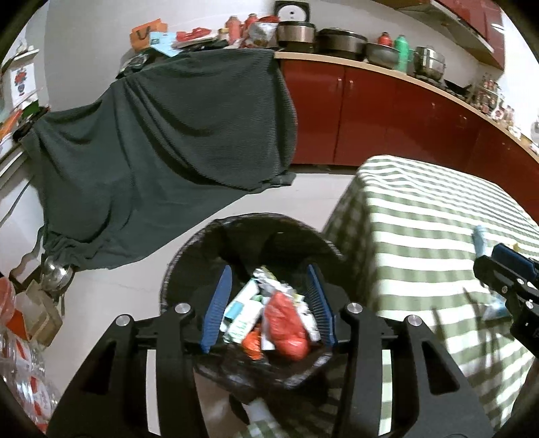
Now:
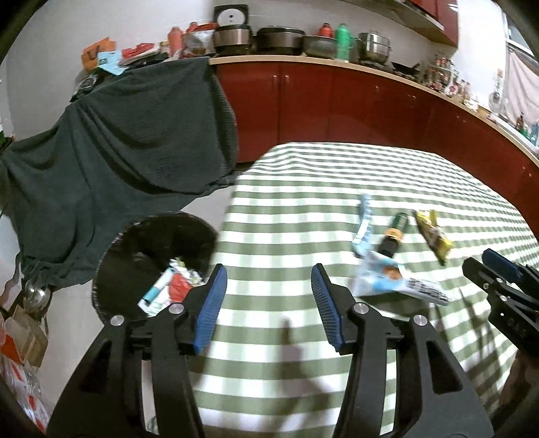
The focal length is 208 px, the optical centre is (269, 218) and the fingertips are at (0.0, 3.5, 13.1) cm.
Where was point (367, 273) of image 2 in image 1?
[494, 300]
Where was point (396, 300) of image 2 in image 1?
[502, 322]
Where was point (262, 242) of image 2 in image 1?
[417, 268]
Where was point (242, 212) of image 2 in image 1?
[390, 232]
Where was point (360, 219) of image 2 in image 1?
[477, 249]
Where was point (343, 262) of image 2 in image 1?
[476, 290]
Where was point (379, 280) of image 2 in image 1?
[501, 306]
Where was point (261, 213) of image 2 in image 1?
[407, 235]
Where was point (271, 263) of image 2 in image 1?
[430, 291]
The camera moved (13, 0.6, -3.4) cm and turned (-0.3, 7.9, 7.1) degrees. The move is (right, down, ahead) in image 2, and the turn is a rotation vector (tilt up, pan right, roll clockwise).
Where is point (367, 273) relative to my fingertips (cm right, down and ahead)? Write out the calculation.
In image 1: (494, 300)
Lens distortion: too large to triangulate
Estimated depth ≈ 15.9 cm
Right of the camera ≈ 8.3 cm
Down from the camera ≈ 4.7 cm
From the fingertips = (right, down, depth) - fingertips = (8.3, 4.7, 15.9) - (0.0, 3.5, 13.1) = (8.3, 1.2, 2.8) cm
Would closing now pinch that exact spot? no
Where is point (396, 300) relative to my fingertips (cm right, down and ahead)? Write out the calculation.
In image 1: (502, 322)
Lens distortion: too large to triangulate
Estimated depth ≈ 15.7 cm
Right of the camera ≈ 11.8 cm
Down from the camera ≈ 7.7 cm
From the fingertips = (right, down, depth) - fingertips = (11.8, 7.7, 15.7) - (0.0, 3.5, 13.1) = (11.8, 4.2, 2.6) cm
Would closing now pinch that exact spot? no
